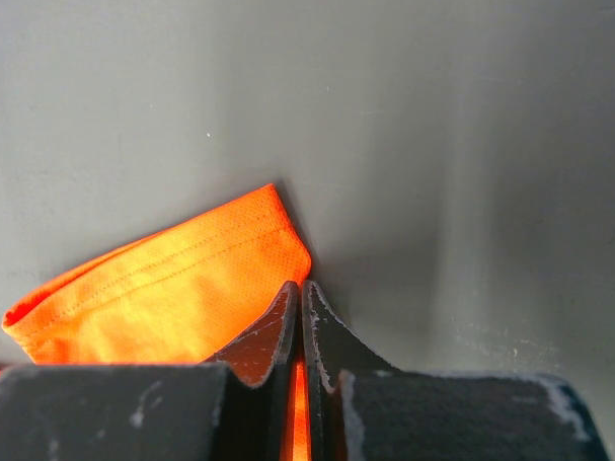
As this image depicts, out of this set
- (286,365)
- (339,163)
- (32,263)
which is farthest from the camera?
(32,263)

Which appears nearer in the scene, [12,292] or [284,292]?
[284,292]

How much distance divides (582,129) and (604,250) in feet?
0.118

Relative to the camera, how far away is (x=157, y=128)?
0.158 meters

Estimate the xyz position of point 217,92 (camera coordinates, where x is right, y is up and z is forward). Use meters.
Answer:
(-0.033, 0.051, 0.146)

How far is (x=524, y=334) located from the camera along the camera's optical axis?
0.417 feet

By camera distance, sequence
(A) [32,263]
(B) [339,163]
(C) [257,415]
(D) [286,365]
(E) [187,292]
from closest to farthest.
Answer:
(C) [257,415], (D) [286,365], (B) [339,163], (E) [187,292], (A) [32,263]

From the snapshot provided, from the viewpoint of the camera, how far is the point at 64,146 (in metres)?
0.177

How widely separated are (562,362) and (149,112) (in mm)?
173

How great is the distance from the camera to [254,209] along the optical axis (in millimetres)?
148

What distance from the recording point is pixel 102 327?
0.184m

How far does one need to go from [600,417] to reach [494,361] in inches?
1.39

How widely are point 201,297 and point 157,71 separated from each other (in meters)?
0.090

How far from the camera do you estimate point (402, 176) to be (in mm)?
130

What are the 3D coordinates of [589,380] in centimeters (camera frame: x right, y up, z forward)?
(8.9, -4.8, 12.3)

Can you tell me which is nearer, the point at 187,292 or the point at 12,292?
the point at 187,292

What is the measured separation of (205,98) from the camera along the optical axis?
148 millimetres

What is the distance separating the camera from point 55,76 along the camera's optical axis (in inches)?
6.71

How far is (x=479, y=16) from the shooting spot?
113 millimetres

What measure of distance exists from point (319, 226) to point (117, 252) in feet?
0.309

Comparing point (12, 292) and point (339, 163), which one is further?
point (12, 292)

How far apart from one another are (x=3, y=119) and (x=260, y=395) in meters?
0.212

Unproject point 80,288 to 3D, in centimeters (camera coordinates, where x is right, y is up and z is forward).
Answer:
(-10.4, -2.6, 18.1)
